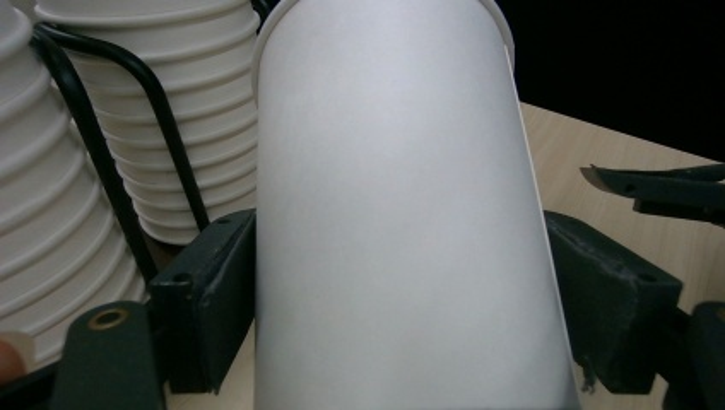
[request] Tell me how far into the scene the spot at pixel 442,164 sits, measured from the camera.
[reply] 6.9 cm.
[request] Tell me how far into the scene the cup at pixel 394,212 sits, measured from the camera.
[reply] 6.7 cm.
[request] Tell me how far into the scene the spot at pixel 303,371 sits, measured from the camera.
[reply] 6.7 cm.
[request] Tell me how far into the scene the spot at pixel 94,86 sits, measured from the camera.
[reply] 15.1 cm.
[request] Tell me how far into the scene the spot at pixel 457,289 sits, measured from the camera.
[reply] 6.5 cm.
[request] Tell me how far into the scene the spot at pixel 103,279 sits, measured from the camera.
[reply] 14.5 cm.
